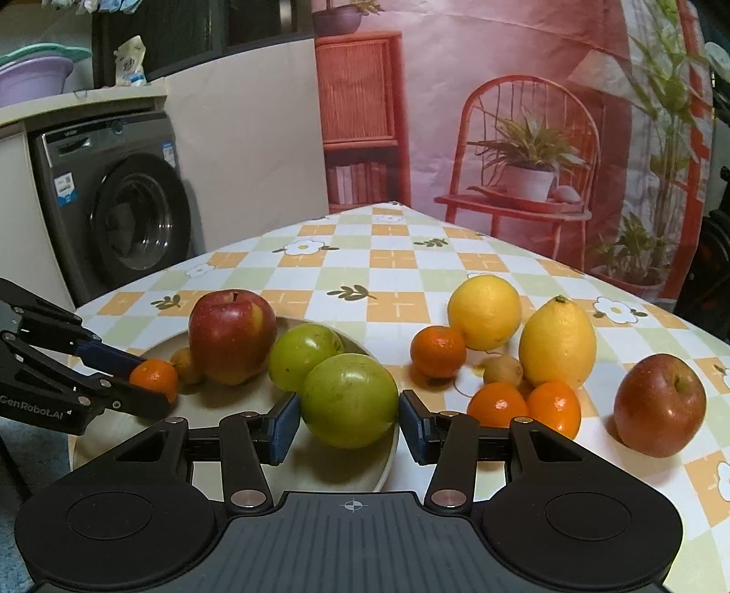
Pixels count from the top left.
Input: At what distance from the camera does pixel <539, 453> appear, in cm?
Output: It's about 7.5 cm away.
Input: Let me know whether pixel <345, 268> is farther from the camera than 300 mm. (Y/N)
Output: Y
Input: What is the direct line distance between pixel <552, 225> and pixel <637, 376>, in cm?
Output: Around 78.2 cm, point to point.
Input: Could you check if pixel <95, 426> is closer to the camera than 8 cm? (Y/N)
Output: N
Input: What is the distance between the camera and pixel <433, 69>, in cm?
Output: It's roughly 61.2 cm from the lens.
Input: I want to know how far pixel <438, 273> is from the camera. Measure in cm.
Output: Looks like 35.8 cm.
